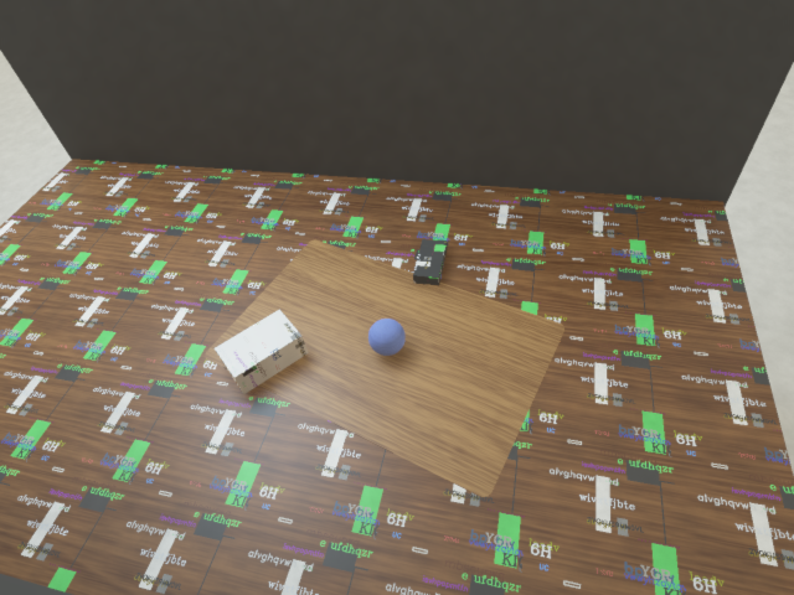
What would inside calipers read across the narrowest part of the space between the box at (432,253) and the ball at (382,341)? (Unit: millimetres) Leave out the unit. 133
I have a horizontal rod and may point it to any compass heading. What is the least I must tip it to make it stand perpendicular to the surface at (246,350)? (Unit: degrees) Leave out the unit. 90
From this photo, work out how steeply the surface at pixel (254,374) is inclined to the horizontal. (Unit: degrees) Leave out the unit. 90
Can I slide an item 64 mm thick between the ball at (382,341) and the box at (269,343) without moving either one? yes
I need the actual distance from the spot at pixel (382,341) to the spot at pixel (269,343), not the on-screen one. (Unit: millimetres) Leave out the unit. 201
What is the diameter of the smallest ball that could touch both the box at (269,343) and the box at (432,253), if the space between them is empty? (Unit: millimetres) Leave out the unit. 255
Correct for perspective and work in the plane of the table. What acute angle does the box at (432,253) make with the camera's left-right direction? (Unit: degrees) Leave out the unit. 78
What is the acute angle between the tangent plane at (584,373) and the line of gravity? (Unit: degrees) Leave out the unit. 90
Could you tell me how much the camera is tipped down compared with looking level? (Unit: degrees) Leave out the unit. 48
